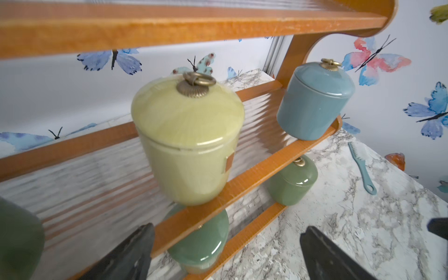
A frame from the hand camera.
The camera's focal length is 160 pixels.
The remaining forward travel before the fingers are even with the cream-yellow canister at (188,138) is 2.0 cm.
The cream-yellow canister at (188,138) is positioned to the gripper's left.
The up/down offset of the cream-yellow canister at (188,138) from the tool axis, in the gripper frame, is 4.9 cm up.
